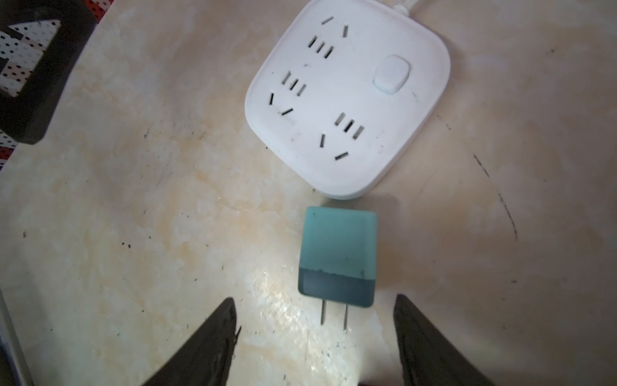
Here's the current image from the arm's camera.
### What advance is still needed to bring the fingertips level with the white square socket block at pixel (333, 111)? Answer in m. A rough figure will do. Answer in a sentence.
The fingertips would draw even with the white square socket block at pixel (333, 111) after a forward move of 0.07 m.

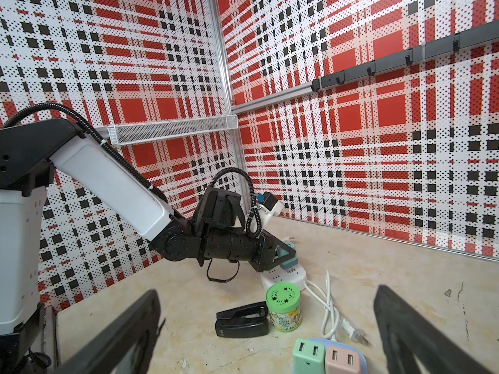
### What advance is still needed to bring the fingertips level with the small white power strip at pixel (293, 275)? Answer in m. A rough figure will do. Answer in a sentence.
The fingertips would draw even with the small white power strip at pixel (293, 275) after a forward move of 0.29 m.

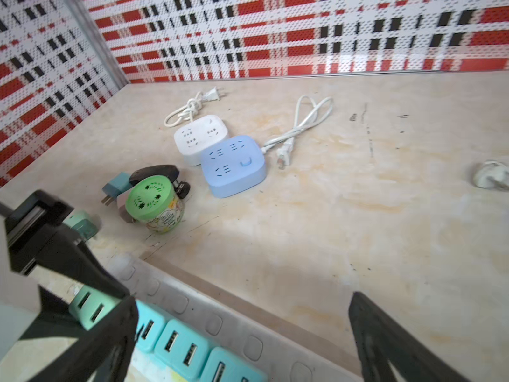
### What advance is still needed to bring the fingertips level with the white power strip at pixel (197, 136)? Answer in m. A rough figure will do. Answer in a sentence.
The fingertips would draw even with the white power strip at pixel (197, 136) after a forward move of 0.34 m.

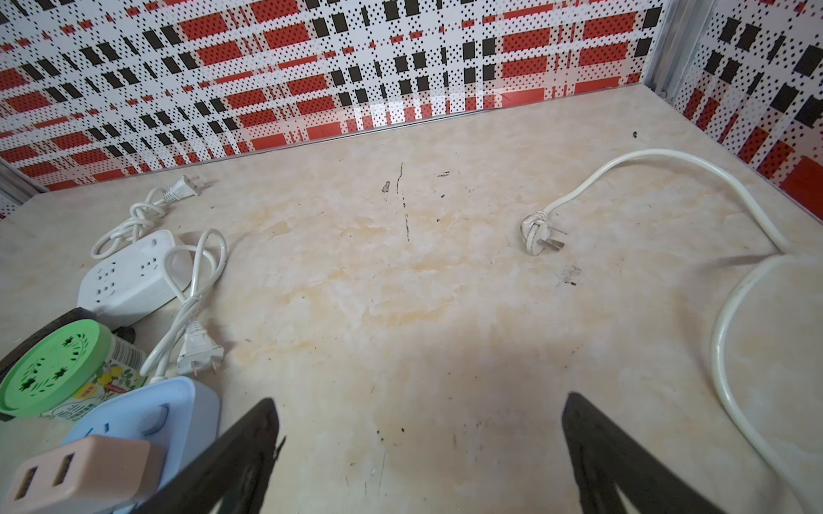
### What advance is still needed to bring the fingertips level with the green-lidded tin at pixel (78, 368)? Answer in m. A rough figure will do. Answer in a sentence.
The fingertips would draw even with the green-lidded tin at pixel (78, 368) after a forward move of 0.09 m.

